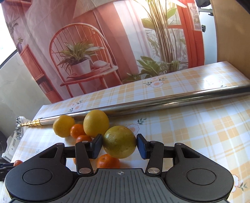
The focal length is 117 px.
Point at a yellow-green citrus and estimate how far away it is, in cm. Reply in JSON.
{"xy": [119, 142], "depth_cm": 12.5}
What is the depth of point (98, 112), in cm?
23.5
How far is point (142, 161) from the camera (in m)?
0.177
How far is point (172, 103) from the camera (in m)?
0.220
